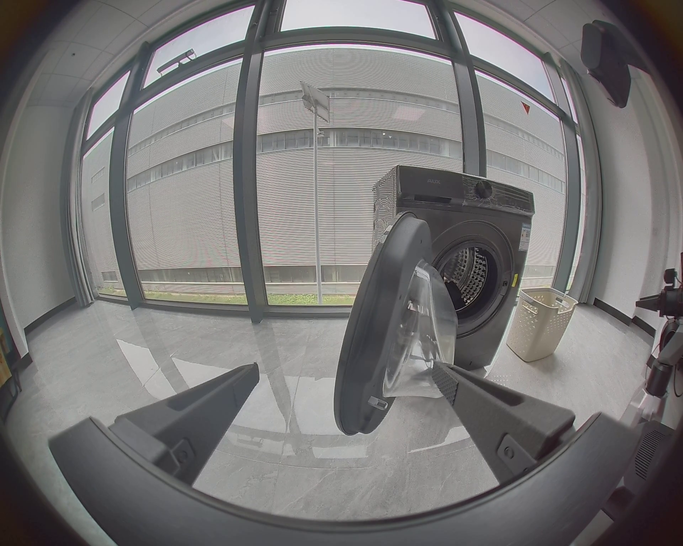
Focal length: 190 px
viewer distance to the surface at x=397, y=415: 22.2 in.
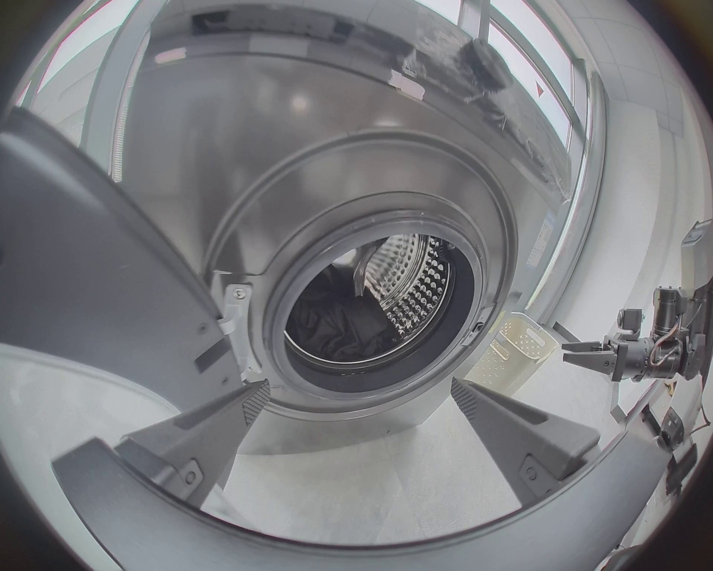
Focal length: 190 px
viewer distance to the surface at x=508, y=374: 19.6 in.
